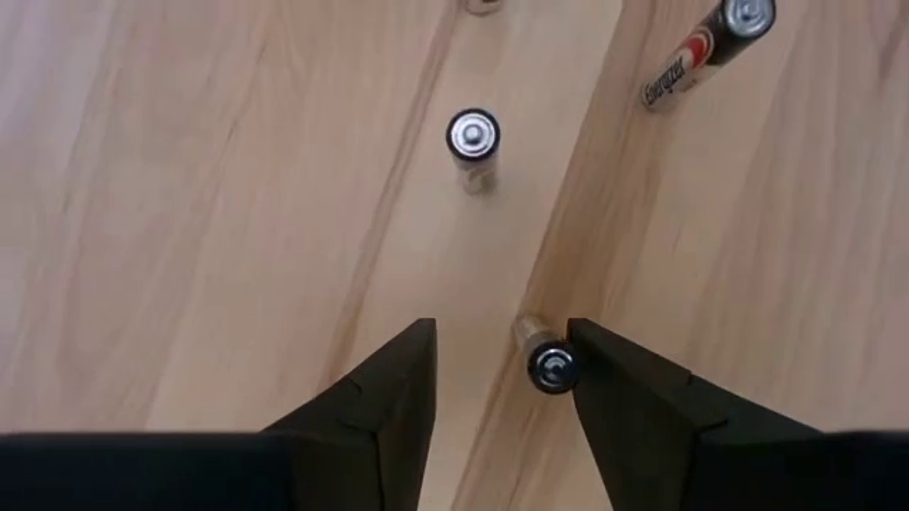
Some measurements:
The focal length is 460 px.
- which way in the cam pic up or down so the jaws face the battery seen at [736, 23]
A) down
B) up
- B
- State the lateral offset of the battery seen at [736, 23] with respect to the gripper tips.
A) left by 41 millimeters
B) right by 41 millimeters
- B
